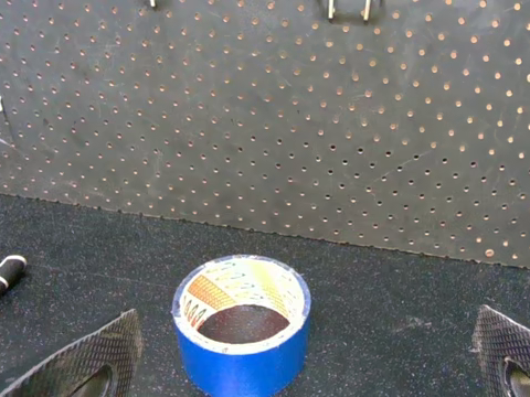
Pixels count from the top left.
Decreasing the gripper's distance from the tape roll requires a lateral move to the left.
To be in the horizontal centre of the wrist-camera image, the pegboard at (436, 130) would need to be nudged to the left.
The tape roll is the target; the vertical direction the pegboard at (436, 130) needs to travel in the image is down.
